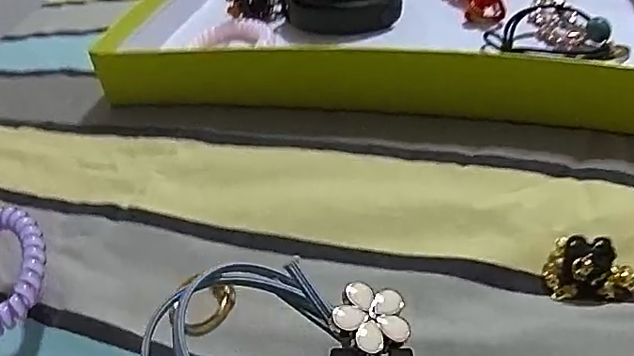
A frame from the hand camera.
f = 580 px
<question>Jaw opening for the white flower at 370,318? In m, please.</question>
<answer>0.017m</answer>
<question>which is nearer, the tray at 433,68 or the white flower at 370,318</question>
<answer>The white flower</answer>
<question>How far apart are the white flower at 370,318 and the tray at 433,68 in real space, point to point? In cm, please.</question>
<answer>12.8cm</answer>
